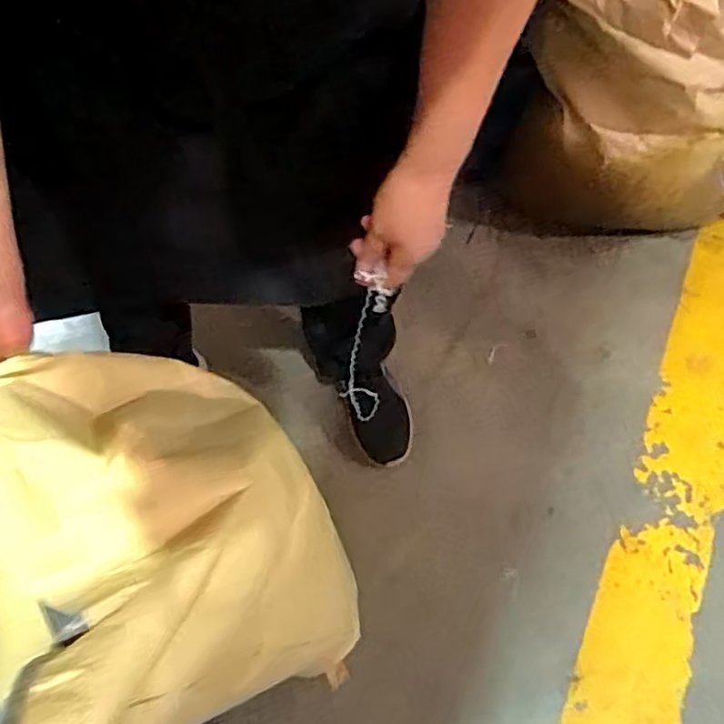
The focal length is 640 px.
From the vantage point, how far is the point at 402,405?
1020 mm

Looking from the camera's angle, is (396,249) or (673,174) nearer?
(396,249)

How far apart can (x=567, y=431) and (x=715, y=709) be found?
41.8 cm

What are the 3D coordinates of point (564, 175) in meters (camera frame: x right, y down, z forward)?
(0.324, -0.297, 1.028)

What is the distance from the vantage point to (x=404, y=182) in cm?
48.3

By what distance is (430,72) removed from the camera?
17.08 inches

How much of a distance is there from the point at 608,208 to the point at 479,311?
0.267m

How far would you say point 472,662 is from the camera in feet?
2.940

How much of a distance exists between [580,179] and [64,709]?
963 millimetres

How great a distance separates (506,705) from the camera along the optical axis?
0.868 metres

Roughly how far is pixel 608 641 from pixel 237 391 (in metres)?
0.630

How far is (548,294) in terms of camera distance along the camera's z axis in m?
1.156

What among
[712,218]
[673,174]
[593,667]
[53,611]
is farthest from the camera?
[712,218]

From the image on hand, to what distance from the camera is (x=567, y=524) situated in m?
0.968

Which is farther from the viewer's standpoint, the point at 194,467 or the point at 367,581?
the point at 367,581

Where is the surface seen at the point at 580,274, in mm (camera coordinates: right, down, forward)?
(397, -159, 1168)

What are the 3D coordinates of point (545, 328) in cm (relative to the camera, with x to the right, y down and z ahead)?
(32.0, -5.8, 112.2)

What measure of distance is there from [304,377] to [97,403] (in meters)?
0.531

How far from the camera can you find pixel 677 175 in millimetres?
1002

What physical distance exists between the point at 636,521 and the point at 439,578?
0.305 metres

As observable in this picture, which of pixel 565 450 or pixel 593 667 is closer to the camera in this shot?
pixel 593 667

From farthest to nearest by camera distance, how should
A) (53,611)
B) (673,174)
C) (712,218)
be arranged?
(712,218)
(673,174)
(53,611)

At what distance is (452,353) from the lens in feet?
3.608
